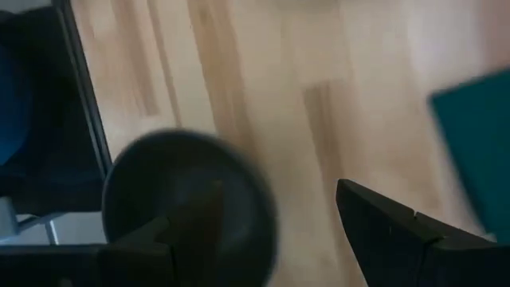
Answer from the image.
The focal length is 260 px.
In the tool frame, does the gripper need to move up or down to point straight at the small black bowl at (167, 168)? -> Down.
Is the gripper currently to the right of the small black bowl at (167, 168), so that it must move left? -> Yep.
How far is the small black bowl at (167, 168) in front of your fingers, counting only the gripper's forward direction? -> 5.6in.
